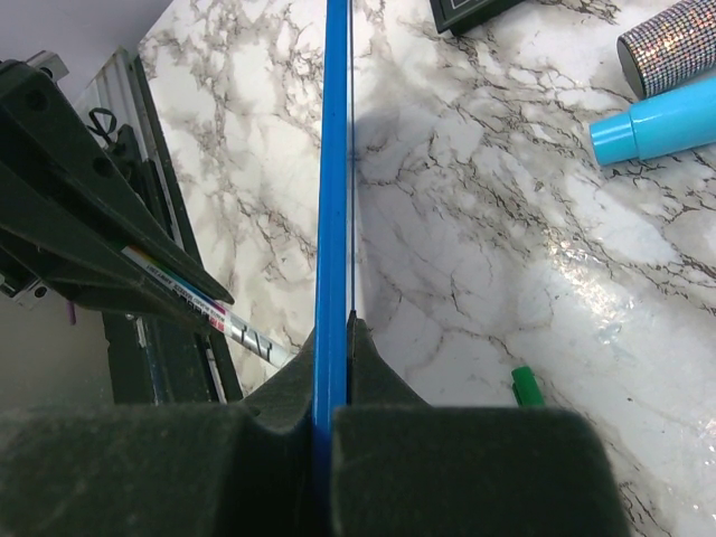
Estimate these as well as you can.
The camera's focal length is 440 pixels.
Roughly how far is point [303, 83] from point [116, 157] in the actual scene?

29.4 centimeters.

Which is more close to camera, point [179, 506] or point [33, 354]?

Point [179, 506].

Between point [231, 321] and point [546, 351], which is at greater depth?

Point [546, 351].

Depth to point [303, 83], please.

42.9 centimeters.

